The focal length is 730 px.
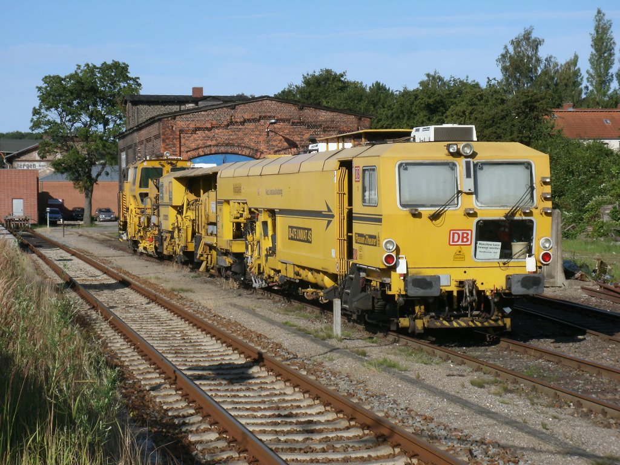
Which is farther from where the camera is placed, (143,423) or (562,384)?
(562,384)

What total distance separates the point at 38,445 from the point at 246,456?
5.72 ft

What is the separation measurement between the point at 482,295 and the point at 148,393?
518 cm

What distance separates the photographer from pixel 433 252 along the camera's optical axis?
34.3 ft

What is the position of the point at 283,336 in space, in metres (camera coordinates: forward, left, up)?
(11.95, 0.44, -1.72)

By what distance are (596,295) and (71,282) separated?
511 inches

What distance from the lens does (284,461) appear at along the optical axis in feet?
19.1

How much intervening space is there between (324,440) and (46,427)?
2.43m

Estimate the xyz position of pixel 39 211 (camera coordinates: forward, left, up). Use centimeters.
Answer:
(6462, 2406, 185)

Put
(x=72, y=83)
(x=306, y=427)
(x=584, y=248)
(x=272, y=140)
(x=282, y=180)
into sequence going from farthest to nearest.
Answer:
(x=72, y=83)
(x=272, y=140)
(x=584, y=248)
(x=282, y=180)
(x=306, y=427)

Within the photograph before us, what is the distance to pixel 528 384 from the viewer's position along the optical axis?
28.2 feet

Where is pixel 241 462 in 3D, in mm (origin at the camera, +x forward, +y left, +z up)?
(6105, 571, -1933)

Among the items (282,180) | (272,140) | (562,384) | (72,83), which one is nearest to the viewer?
(562,384)

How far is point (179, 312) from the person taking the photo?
14.3m

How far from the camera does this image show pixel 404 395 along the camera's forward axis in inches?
328

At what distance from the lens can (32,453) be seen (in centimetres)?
514

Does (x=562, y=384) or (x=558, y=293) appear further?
(x=558, y=293)

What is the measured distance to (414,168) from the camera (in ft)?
34.5

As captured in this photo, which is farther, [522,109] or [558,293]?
[522,109]

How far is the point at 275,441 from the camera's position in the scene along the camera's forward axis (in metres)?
6.64

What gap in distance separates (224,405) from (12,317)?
4.06 metres

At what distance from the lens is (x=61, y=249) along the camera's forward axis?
33125mm

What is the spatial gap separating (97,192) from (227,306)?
201 feet
